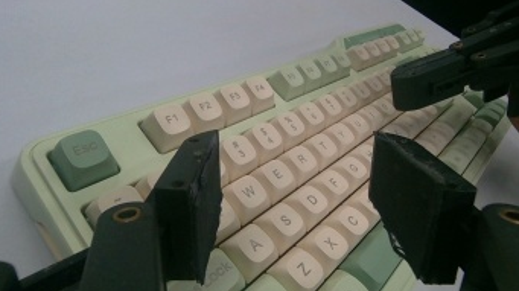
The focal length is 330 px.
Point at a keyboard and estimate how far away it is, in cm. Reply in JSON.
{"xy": [309, 276], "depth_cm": 12.5}
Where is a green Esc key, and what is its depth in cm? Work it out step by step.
Pixel: (82, 159)
Opposite edges: (56, 172), (108, 147)
Apparent span = √((108 − 56)² + (172 − 147)²) = 58 px
Physical span ≈ 2.0 cm
Distance from the camera = focal length × physical span ÷ apparent span = 330 × 2.0 ÷ 58 = 11.4 cm
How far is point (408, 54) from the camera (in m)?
0.309
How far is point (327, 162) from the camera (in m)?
0.174
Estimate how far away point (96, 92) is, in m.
0.193
